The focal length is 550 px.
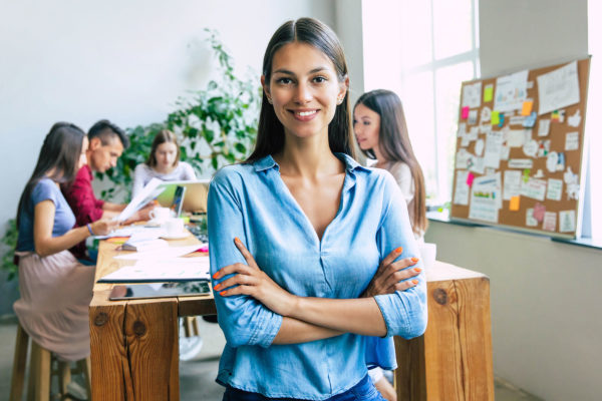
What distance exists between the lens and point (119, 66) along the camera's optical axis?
4.88 meters

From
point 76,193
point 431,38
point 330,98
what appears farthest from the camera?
point 431,38

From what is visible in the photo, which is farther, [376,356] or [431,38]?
[431,38]

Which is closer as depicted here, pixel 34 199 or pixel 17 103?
pixel 34 199

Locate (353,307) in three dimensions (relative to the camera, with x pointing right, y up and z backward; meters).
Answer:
(0.11, -0.22, -1.15)

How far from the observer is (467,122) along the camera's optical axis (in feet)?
11.2

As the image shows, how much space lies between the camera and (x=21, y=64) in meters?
4.60

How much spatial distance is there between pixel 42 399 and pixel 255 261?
169 cm

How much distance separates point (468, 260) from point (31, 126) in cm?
365

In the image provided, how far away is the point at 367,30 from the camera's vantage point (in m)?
4.81

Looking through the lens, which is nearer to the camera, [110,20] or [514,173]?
[514,173]

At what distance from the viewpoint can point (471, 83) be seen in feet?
11.0

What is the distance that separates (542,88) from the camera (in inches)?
108

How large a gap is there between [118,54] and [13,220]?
167 cm

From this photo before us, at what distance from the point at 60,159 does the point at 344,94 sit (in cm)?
182

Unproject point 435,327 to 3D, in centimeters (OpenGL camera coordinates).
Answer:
(34, -32, -138)

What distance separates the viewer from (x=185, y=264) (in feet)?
5.94

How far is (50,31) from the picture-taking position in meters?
4.68

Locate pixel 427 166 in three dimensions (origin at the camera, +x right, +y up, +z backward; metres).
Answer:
(1.05, 0.28, -4.56)

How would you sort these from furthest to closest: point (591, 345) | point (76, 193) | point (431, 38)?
point (431, 38)
point (76, 193)
point (591, 345)

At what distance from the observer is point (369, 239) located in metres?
1.21

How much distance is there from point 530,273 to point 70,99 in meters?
3.89

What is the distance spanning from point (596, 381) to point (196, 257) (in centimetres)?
185
